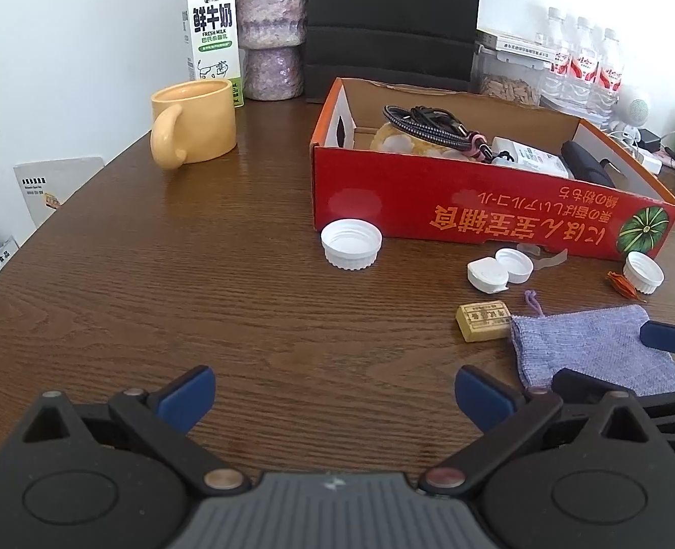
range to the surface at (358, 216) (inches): 11
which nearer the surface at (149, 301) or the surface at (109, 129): surface at (149, 301)
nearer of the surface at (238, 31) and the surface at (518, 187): surface at (518, 187)
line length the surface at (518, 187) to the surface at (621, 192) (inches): 4
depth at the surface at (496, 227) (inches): 10
